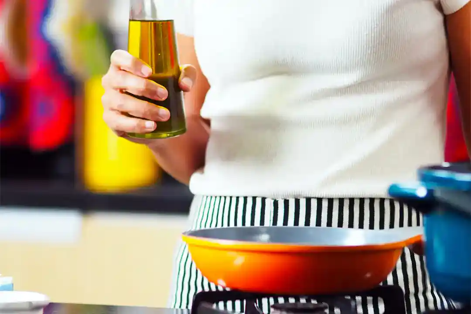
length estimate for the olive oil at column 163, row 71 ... 16cm.
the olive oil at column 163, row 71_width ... 7cm.
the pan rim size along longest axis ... 25cm.
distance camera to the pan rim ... 127cm.
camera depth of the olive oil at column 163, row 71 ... 164cm.
